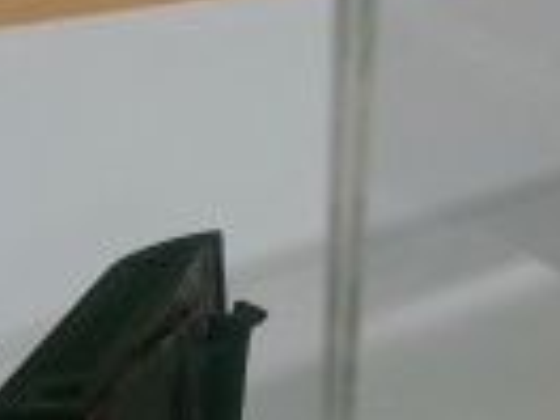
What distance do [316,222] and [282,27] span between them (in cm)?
11.6

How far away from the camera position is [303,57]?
0.371 m

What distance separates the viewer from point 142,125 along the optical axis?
32.9 cm

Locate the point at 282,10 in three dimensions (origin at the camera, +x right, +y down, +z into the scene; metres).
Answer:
(0.003, -0.083, 0.397)

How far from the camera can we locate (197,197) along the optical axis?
305mm

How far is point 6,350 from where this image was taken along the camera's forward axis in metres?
0.253

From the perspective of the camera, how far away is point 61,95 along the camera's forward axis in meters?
0.338

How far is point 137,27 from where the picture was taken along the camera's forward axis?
37.5 cm

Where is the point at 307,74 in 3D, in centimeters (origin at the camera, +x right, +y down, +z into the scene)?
(1.2, -5.2, 36.4)

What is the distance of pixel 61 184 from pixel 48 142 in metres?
0.021

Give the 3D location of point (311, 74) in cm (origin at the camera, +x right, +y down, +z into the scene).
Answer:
(1.4, -5.2, 36.4)

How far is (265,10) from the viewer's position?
39.5cm

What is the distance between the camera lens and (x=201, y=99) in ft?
1.129

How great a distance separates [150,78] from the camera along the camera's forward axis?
0.351 metres

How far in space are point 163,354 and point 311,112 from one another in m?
0.271

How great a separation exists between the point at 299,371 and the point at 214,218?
6.5 centimetres
